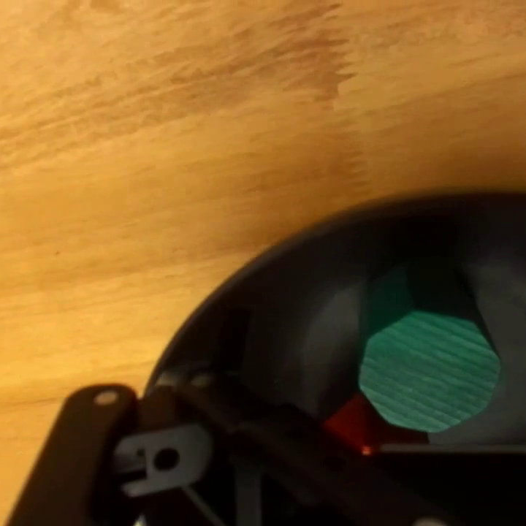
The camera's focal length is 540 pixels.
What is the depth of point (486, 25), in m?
0.150
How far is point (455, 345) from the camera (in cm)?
14.6
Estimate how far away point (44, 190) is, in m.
0.181
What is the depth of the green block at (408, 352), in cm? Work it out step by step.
True span ≈ 3.7 cm
Edge pixels: (358, 374), (482, 321)
Span in the image = √((482 − 358)² + (374 − 321)²) = 135 px
Depth = focal length × true span / span in the image = 540 × 3.7 / 135 = 14.8 cm
